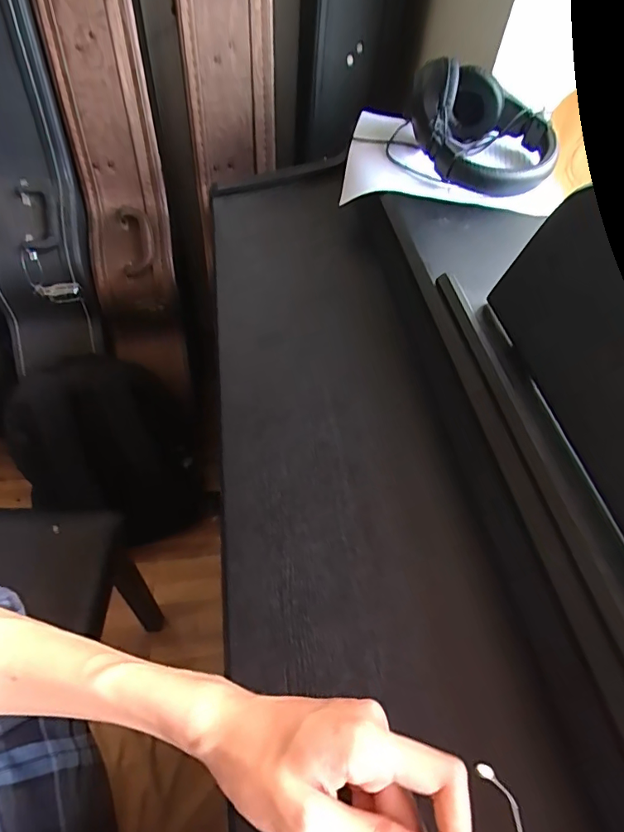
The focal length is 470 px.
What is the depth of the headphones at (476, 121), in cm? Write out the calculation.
Opposite edges: (412, 128), (553, 129)
Real span ≈ 17.0 cm
Apparent span = sqrt((553 - 412)^2 + (129 - 128)^2) = 141 px
Distance = focal length * real span / apparent span = 470 * 17.0 / 141 = 56.7 cm
